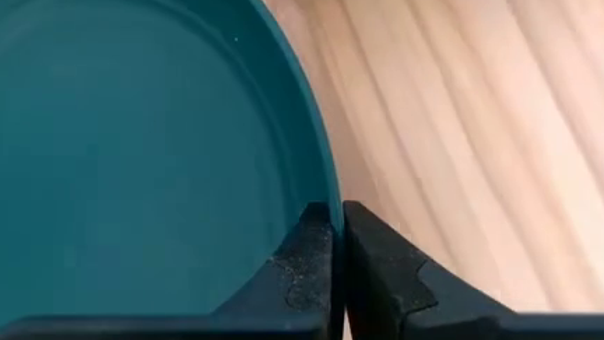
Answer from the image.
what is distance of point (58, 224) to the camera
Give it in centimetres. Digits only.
15
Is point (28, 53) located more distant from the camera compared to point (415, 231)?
no
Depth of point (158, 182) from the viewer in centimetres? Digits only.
14
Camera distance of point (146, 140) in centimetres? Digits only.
14
